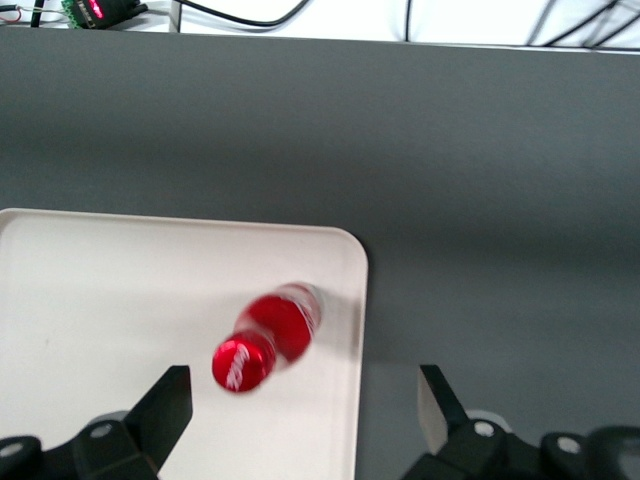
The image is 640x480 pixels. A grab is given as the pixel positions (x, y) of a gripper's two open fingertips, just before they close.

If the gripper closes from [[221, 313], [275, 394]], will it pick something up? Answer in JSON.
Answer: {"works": true}

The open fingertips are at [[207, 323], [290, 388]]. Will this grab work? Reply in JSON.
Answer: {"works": true}

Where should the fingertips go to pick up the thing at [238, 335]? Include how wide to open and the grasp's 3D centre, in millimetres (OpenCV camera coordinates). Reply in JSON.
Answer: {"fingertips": [[218, 321], [285, 381]], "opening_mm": 54, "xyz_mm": [-44, 67, 231]}

